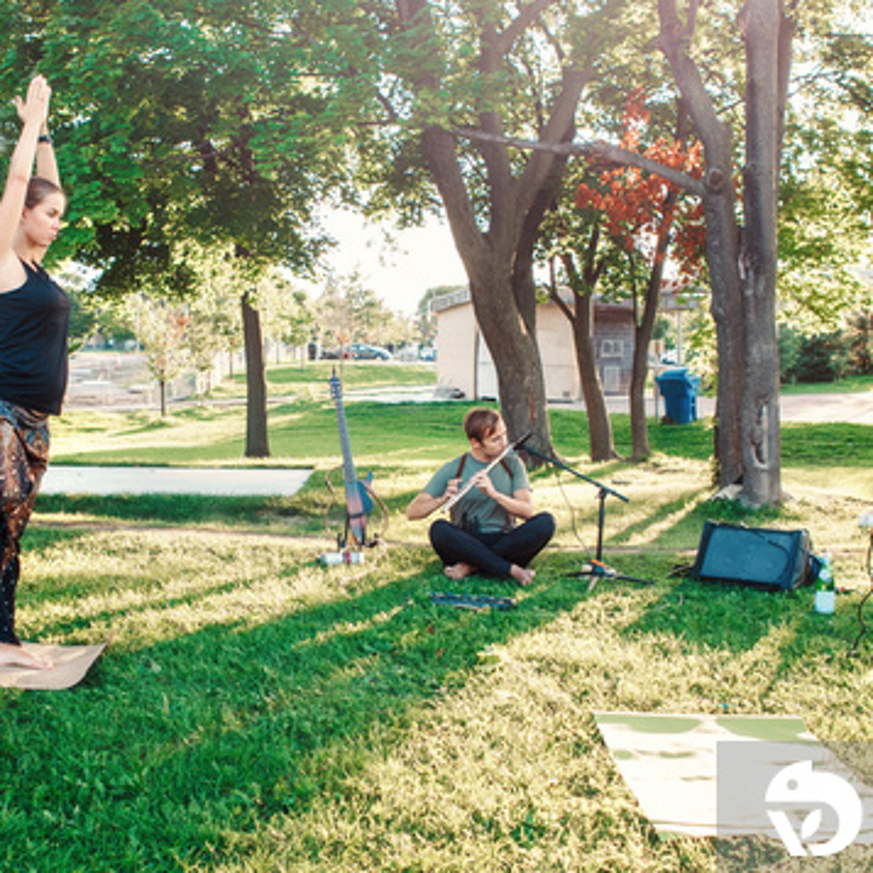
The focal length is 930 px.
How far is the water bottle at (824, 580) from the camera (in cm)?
559.6
